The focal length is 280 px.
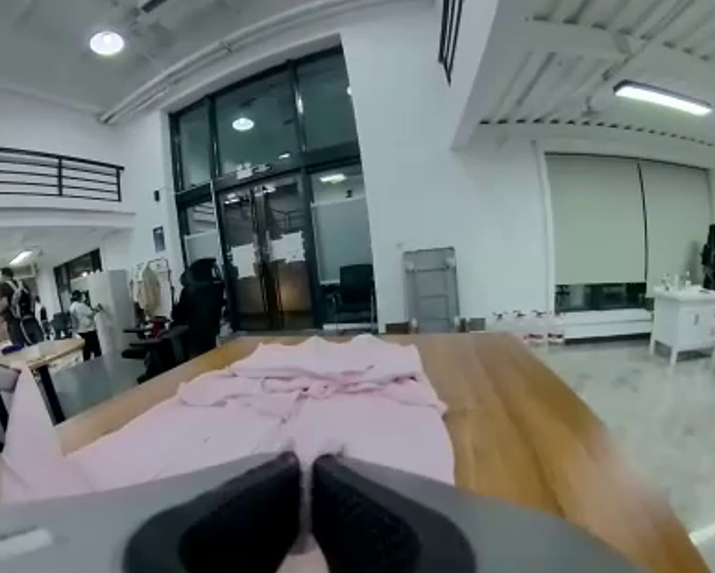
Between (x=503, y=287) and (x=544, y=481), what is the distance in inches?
146.09

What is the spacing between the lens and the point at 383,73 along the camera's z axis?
348.8 centimetres

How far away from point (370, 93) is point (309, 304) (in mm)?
3230

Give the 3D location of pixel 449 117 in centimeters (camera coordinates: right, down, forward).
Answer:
(117.6, -207.6, 321.5)

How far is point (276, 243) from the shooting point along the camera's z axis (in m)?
4.374

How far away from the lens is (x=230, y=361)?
76.1 centimetres

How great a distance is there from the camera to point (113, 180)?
4151mm

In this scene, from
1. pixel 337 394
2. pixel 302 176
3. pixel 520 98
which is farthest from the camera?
pixel 302 176

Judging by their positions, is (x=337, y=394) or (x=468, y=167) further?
(x=468, y=167)

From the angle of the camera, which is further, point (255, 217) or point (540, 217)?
point (255, 217)

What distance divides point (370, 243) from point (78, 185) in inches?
207.02

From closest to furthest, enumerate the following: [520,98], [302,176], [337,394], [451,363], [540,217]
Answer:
[337,394], [451,363], [520,98], [540,217], [302,176]

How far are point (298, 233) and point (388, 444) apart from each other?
4199 mm

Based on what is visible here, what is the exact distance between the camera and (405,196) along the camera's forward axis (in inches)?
144.90

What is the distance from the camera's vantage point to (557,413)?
0.389 m

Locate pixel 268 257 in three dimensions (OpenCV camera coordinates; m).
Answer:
(-1.439, -0.490, 4.417)

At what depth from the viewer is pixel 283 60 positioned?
3.911 metres

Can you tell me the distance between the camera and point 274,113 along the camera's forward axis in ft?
13.879

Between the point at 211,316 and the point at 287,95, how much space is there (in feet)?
13.912

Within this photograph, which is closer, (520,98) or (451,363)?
(451,363)

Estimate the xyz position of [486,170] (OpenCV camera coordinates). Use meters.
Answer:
(1.693, -1.501, 3.473)

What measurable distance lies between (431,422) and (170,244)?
5.334 metres

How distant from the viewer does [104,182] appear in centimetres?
393.8
